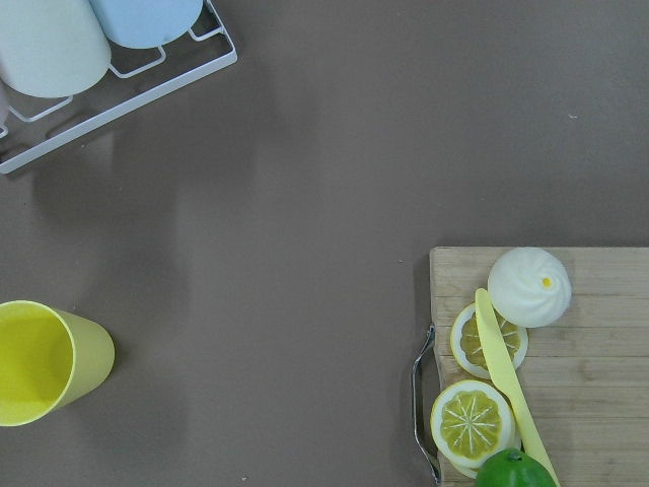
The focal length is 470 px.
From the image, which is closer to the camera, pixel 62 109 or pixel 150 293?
pixel 150 293

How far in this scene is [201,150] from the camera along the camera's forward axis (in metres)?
0.405

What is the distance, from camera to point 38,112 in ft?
1.340

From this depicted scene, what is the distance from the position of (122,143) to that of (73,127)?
4.1 centimetres

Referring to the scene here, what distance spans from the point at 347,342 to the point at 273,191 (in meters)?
0.139

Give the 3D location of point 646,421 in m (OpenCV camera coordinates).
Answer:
(0.240, 0.131, 0.350)

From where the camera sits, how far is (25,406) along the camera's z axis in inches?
12.47

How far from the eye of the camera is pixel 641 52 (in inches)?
16.80

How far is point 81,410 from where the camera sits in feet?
1.194

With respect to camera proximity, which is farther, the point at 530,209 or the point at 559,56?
the point at 559,56

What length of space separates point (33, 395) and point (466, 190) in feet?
1.206

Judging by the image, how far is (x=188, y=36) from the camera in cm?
42.4

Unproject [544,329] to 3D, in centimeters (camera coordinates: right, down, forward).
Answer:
(16.8, 6.4, 36.2)

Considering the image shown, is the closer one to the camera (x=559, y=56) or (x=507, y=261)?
(x=507, y=261)

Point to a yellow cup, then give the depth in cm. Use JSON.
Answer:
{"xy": [41, 359], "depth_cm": 35.7}

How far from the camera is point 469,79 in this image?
1.376 ft

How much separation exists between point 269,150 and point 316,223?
0.076 meters

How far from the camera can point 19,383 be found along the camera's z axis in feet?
1.085
